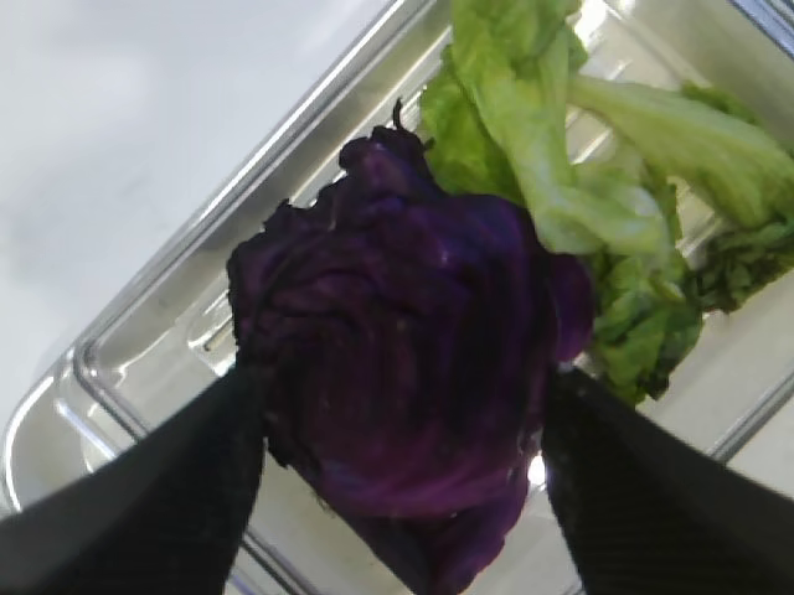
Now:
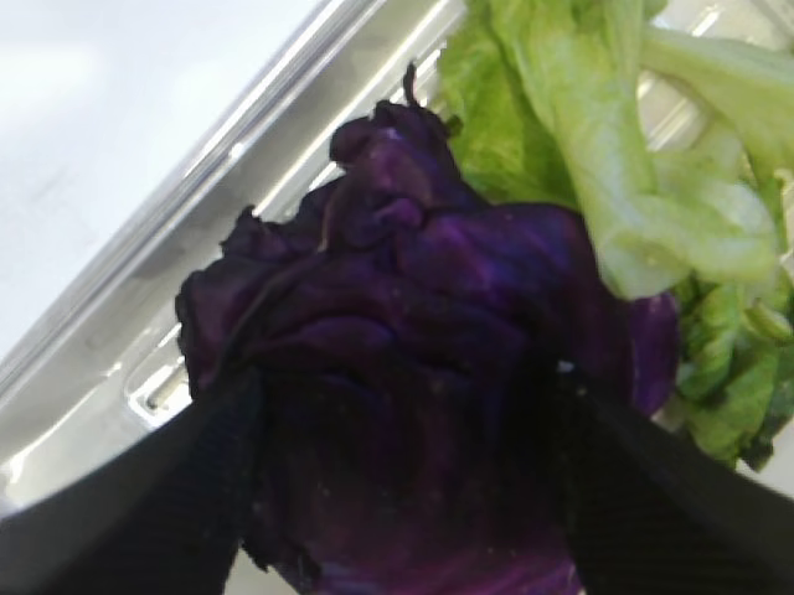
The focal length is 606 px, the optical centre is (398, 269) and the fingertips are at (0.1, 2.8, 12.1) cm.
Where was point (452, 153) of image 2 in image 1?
[426, 162]
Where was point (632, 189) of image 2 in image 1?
[556, 181]
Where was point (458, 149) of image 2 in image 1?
[432, 160]
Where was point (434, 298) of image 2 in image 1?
[406, 263]
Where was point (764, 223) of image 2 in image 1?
[656, 214]
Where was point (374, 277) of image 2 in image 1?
[366, 248]
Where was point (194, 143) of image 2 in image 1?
[246, 154]
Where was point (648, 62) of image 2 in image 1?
[574, 100]
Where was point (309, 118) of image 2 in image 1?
[329, 137]
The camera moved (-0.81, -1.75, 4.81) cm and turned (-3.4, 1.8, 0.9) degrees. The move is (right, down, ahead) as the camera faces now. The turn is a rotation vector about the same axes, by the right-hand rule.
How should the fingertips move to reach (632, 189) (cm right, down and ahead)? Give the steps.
Same point in image 1: (556, 181)
Lens distortion: small
With the camera's turn undone = (556, 181) rotated by (3.4, -1.8, -0.9) degrees = (536, 142)
Shift in x = 536 - 632 = -96 px
Pixels from centre = 536 - 398 = 138 px
Depth = (focal length * move right - pixels from centre * move ahead) / shift = (606 * (-0.81) - 138 * 4.81) / (-96) = (-490.86 - 663.78) / (-96) = -1154.64 / (-96) = 12.0 cm
Right of the camera = (x - centre x) * depth / focal length = (632 - 398) * 12.0 / 606 = 4.6 cm
Down from the camera = (y - centre y) * depth / focal length = (189 - 269) * 12.0 / 606 = -1.6 cm
Offset = (right, down, depth) - fingertips = (4.6, -1.6, 12.0) - (0.1, 2.8, 12.1) = (4.5, -4.4, -0.1) cm
Between the fingers? no
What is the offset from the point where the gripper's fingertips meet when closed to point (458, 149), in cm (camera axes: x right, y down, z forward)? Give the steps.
Same point in image 1: (432, 160)
Lens distortion: small
With the camera's turn undone = (432, 160) rotated by (3.4, -1.8, -0.9) degrees = (411, 122)
Shift in x = 411 - 458 = -47 px
Pixels from centre = 411 - 398 = 13 px
Depth = (focal length * move right - pixels from centre * move ahead) / shift = (606 * (-0.81) - 13 * 4.81) / (-47) = (-490.86 - 62.53) / (-47) = -553.39 / (-47) = 11.8 cm
Right of the camera = (x - centre x) * depth / focal length = (458 - 398) * 11.8 / 606 = 1.2 cm
Down from the camera = (y - centre y) * depth / focal length = (149 - 269) * 11.8 / 606 = -2.3 cm
Offset = (right, down, depth) - fingertips = (1.2, -2.3, 11.8) - (0.1, 2.8, 12.1) = (1.1, -5.1, -0.3) cm
Between the fingers? no
